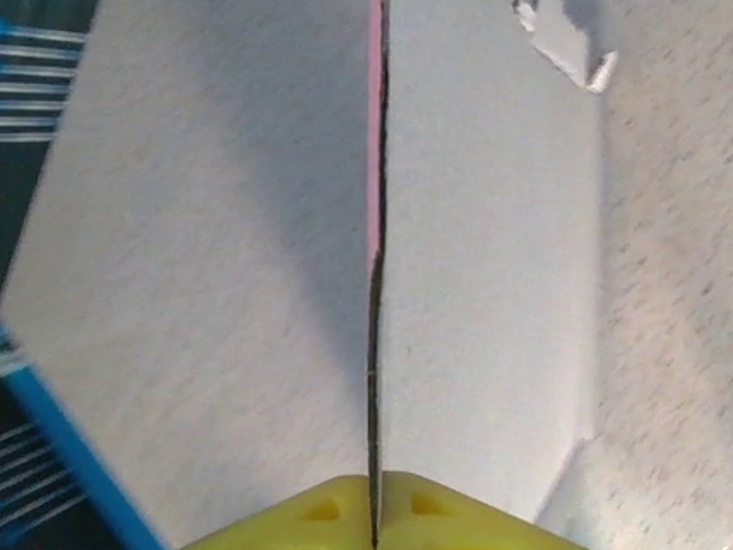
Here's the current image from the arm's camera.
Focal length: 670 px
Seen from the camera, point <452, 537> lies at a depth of 2.9 inches.
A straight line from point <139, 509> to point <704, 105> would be 25.4 inches long.
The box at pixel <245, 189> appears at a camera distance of 21.0 inches.
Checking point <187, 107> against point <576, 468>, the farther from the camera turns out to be point <187, 107>.
